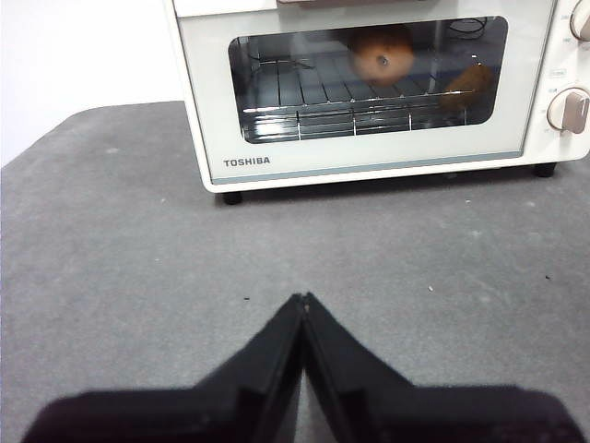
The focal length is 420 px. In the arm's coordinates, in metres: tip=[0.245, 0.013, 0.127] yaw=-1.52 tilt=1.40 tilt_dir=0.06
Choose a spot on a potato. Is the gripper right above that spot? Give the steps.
Potato: at (383, 56)
Where the gripper would land: below the picture
Gap right in the picture: about 0.068 m
Gap up in the picture: about 0.267 m
Picture right, in the arm's axes = (cos(yaw), sin(yaw)) = (cos(-1.52), sin(-1.52)) = (0.051, -0.999)
Picture up, in the arm's axes = (-sin(yaw), cos(yaw)) = (0.999, 0.051)
Move = gap right * picture right + gap up * picture up = 0.068 * (0.051, -0.999) + 0.267 * (0.999, 0.051) = (0.270, -0.054) m
Target = tip + move = (0.245, 0.013) + (0.270, -0.054) = (0.515, -0.041) m
Distance to move = sqrt(0.270^2 + (-0.054)^2) = 0.275 m
Lined up (within 0.02 m)? 0.275 >= 0.02, so no
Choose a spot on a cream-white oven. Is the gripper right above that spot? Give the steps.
Cream-white oven: at (369, 160)
Where the gripper would land: below the picture
Gap right in the picture: about 0.059 m
Gap up in the picture: about 0.270 m
Picture right, in the arm's axes = (cos(yaw), sin(yaw)) = (cos(-1.52), sin(-1.52)) = (0.051, -0.999)
Picture up, in the arm's axes = (-sin(yaw), cos(yaw)) = (0.999, 0.051)
Move = gap right * picture right + gap up * picture up = 0.059 * (0.051, -0.999) + 0.270 * (0.999, 0.051) = (0.273, -0.045) m
Target = tip + move = (0.245, 0.013) + (0.273, -0.045) = (0.518, -0.032) m
Distance to move = sqrt(0.273^2 + (-0.045)^2) = 0.277 m
Lined up (within 0.02 m)? 0.277 >= 0.02, so no
